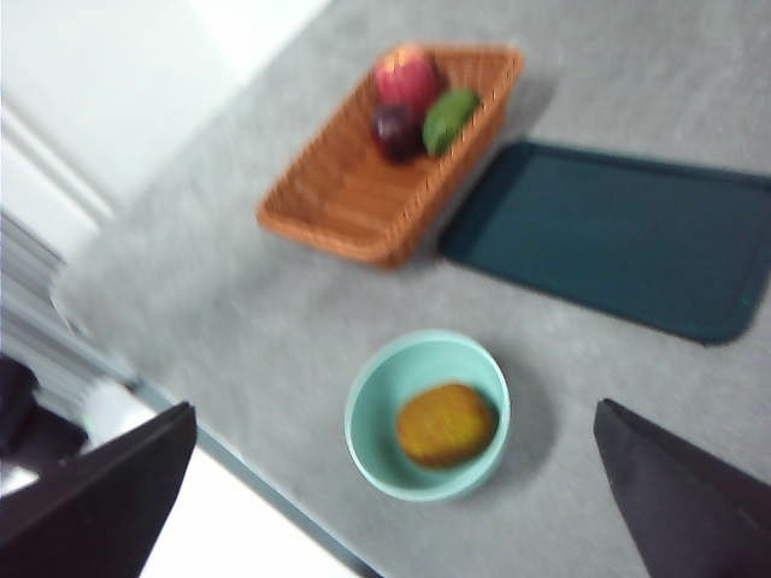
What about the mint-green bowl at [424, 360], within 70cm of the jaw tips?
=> yes
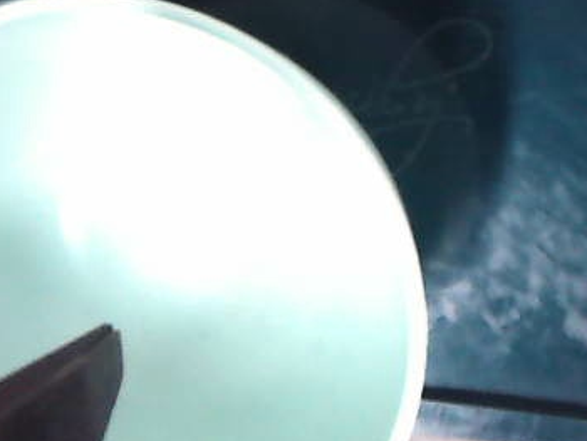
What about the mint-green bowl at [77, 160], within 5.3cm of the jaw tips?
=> no
